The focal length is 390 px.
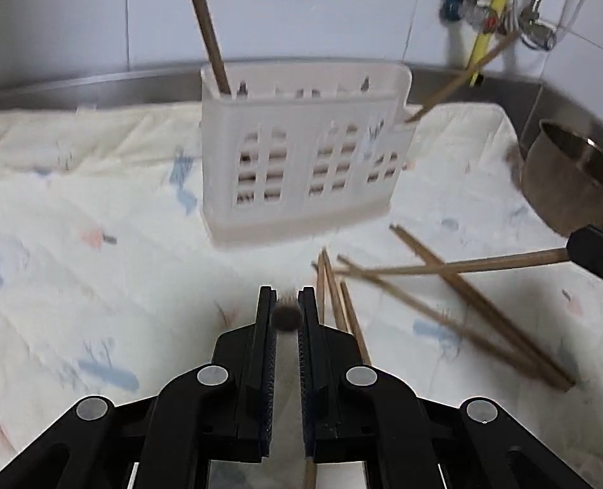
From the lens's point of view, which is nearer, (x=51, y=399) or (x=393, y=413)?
(x=393, y=413)

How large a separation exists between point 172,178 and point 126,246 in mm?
96

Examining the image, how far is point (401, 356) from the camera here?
0.942 ft

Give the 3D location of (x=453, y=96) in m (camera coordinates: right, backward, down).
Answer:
(0.213, -0.486, -0.200)

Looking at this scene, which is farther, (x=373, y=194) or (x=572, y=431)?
(x=373, y=194)

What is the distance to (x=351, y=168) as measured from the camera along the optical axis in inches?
12.97

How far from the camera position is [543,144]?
41.2 cm

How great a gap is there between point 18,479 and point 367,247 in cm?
33.9

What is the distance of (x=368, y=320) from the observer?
30.7cm

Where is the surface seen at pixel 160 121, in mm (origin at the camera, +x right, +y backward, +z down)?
(-136, -344, -116)

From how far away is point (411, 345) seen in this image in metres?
0.294

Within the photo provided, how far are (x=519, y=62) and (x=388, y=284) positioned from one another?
0.469 m

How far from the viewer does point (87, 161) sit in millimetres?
337

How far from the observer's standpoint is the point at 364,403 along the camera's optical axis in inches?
2.99

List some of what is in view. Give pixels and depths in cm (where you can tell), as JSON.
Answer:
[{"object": "wooden chopstick", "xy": [286, 317]}, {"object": "cream utensil holder", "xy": [304, 158], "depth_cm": 29.7}, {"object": "quilted mat", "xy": [63, 235], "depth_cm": 30.7}]

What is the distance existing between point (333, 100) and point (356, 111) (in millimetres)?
24

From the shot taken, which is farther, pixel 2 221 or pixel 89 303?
pixel 2 221

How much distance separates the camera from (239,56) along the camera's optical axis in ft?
1.225
